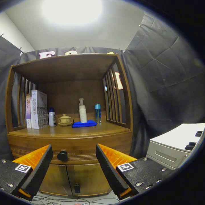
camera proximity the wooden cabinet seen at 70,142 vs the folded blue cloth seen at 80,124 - The wooden cabinet.
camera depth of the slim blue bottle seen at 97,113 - 28.0 inches.
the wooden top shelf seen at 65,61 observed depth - 15.6 inches.
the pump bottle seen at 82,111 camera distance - 27.1 inches.
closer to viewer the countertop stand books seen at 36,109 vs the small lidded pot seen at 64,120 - The countertop stand books.
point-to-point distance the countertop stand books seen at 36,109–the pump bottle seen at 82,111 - 13.4 inches.
